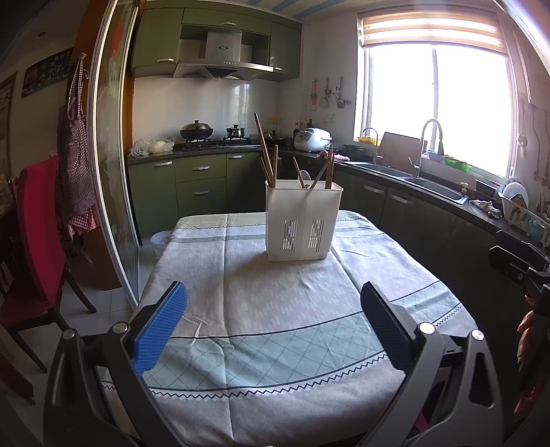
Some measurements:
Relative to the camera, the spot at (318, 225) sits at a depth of 40.8 cm.
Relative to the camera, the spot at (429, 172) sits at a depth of 117.5 cm.
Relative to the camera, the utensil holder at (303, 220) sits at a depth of 39.8 cm.
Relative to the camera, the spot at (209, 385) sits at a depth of 18.9 cm.
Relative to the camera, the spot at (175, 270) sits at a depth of 38.6 cm.
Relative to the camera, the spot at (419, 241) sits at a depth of 86.2 cm.
